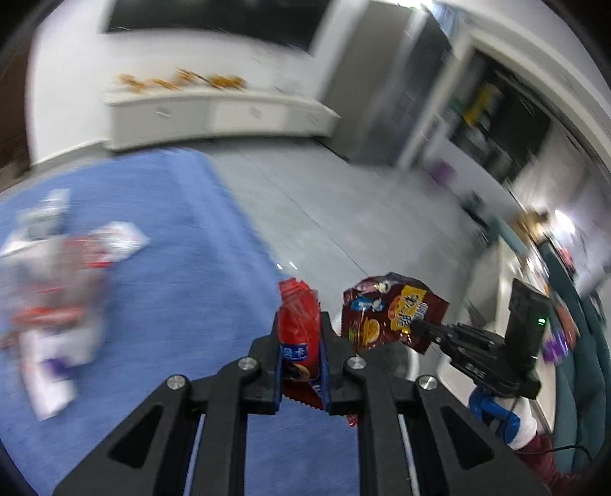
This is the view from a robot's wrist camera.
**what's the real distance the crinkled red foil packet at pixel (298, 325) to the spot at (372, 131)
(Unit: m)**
2.16

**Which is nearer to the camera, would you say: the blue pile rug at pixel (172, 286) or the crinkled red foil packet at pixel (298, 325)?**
crinkled red foil packet

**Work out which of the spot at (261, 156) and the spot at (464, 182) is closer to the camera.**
spot at (261, 156)

